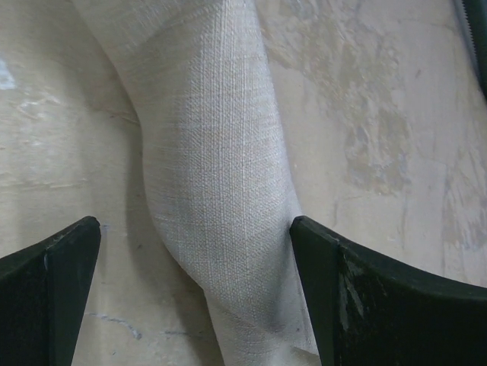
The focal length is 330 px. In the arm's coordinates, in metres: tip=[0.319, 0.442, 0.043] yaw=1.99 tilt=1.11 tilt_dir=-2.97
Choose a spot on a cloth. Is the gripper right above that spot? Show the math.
Cloth: at (182, 45)
Where the gripper would land: (195, 222)
Gap right in the picture ≈ -0.019 m
Gap up in the picture ≈ 0.066 m
Picture right, in the arm's axes = (cos(yaw), sin(yaw)) = (cos(1.99), sin(1.99)) = (-0.407, 0.913)
Picture up, in the arm's axes = (-sin(yaw), cos(yaw)) = (-0.913, -0.407)
Move = gap right * picture right + gap up * picture up = -0.019 * (-0.407, 0.913) + 0.066 * (-0.913, -0.407) = (-0.053, -0.044) m
Goal = tip + move = (0.319, 0.442) + (-0.053, -0.044) = (0.266, 0.398) m
Distance to move = sqrt((-0.053)^2 + (-0.044)^2) = 0.069 m
Lined up (within 0.02 m)? 0.069 >= 0.02, so no
